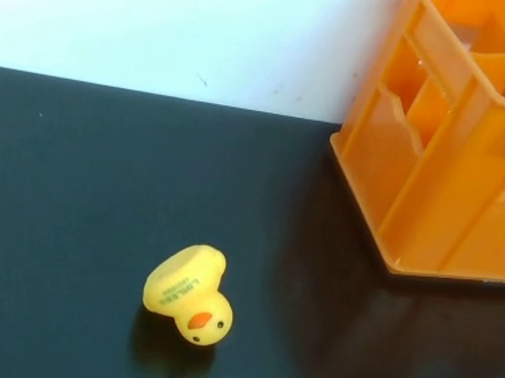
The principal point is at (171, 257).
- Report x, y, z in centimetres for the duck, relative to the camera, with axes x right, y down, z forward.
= (0.5, 1.7, 42.1)
